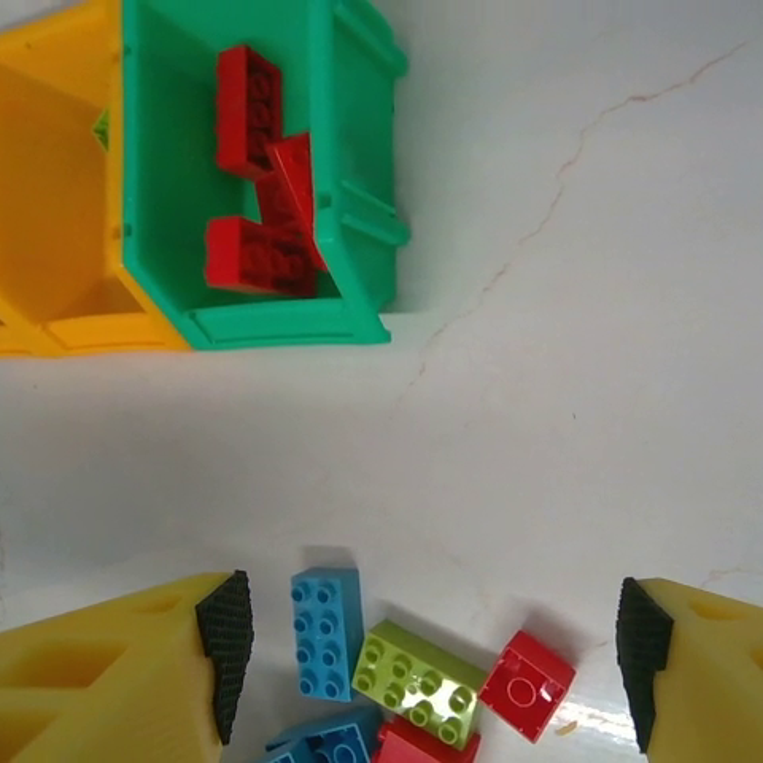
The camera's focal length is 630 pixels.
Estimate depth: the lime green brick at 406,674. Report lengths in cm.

30.0

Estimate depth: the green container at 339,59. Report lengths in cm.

26.7

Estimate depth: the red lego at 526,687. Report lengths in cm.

27.6

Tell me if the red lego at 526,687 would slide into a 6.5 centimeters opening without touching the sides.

yes

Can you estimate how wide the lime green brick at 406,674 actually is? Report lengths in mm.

36

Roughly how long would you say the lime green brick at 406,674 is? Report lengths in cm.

6.1

